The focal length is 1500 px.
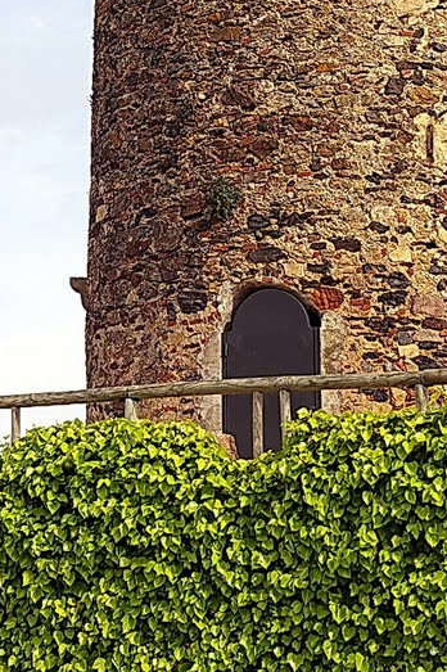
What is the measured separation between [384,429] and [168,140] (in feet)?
21.7

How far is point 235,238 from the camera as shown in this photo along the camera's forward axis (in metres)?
14.2

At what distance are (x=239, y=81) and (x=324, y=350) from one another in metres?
2.72

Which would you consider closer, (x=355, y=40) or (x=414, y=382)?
(x=414, y=382)

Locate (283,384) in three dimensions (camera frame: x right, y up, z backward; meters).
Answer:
(0.36, -0.30, -9.12)

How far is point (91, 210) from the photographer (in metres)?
16.0

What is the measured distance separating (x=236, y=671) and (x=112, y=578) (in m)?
0.99

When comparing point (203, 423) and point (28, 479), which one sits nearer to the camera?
point (28, 479)

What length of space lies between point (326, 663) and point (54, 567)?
6.06 ft

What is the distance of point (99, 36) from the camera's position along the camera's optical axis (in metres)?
15.9

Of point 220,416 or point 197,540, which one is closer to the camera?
point 197,540

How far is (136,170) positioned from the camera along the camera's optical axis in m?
15.0

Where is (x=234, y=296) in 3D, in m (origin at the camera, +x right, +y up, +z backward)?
(0.10, 0.38, -14.23)

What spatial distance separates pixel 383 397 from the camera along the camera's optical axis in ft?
45.4

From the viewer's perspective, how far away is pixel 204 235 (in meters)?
14.3

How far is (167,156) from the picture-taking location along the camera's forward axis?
14678 millimetres

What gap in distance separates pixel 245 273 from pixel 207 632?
5.78 metres

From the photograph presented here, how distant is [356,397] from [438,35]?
367cm

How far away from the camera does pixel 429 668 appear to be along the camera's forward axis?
8.41 meters

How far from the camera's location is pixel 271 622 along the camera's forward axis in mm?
8749

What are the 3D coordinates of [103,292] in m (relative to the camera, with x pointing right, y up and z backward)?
(-1.23, 0.45, -15.38)
